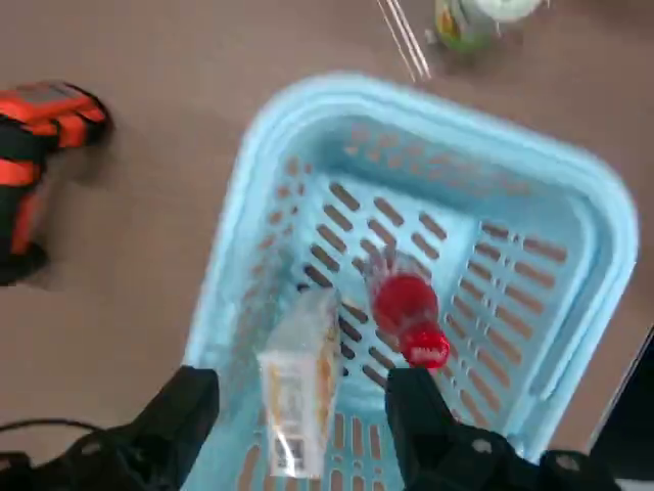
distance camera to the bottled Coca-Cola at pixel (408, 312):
25.5 cm
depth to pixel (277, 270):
36.3 cm
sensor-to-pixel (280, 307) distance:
41.4 cm
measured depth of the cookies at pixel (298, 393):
24.3 cm
